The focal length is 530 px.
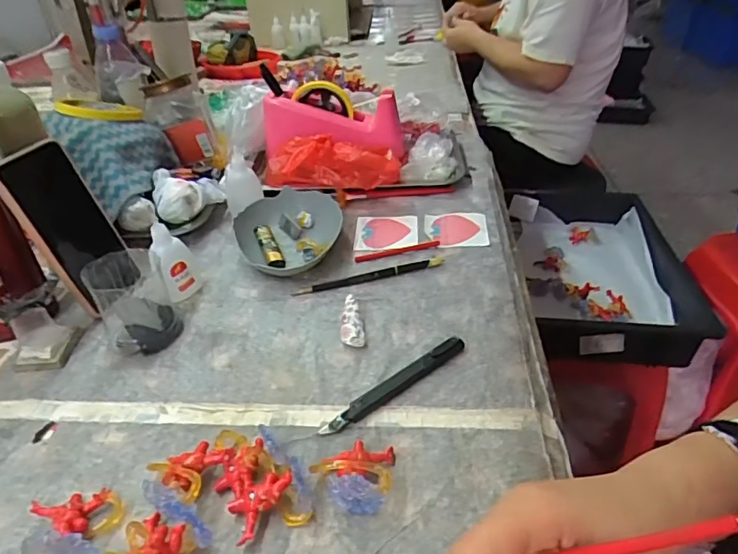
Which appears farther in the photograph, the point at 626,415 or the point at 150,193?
the point at 626,415

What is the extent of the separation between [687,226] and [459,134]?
1.470m

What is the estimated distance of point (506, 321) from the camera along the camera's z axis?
1.604 feet

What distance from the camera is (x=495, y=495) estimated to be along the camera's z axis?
1.140 ft

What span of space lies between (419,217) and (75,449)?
0.429 meters

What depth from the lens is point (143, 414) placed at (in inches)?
16.58

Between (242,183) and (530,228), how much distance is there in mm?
673

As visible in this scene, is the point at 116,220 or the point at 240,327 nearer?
the point at 240,327

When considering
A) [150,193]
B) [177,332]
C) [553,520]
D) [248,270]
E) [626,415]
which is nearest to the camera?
[553,520]

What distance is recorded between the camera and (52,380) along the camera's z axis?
0.453 m

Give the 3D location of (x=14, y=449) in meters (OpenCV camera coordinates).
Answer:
(-0.266, 0.129, 0.395)

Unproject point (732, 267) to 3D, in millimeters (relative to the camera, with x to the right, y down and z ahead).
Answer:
(677, -18, 983)

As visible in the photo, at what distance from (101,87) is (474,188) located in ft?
1.755

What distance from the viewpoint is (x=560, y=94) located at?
1.132m

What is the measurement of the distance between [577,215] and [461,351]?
2.494 ft

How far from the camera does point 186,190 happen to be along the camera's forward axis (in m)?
0.614

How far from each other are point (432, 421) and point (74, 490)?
25.9 cm

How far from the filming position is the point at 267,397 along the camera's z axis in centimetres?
43.0

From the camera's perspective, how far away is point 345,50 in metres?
1.337

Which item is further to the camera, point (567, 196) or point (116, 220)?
point (567, 196)

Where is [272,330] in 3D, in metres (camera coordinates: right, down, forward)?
(-0.091, 0.050, 0.494)

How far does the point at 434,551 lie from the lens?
0.321 m

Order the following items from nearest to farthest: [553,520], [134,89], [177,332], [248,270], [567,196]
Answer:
1. [553,520]
2. [177,332]
3. [248,270]
4. [134,89]
5. [567,196]
